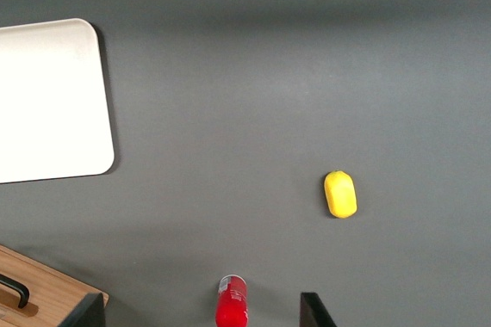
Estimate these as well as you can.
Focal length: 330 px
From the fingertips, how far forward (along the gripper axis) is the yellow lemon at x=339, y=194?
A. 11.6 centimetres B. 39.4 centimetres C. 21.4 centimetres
B
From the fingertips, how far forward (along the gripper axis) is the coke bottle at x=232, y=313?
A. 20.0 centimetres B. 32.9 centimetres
B
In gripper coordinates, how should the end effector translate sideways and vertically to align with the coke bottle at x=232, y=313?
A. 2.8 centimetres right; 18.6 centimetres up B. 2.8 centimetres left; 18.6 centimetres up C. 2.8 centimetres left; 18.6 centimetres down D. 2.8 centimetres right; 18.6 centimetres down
D
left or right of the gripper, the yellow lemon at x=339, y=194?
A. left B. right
B
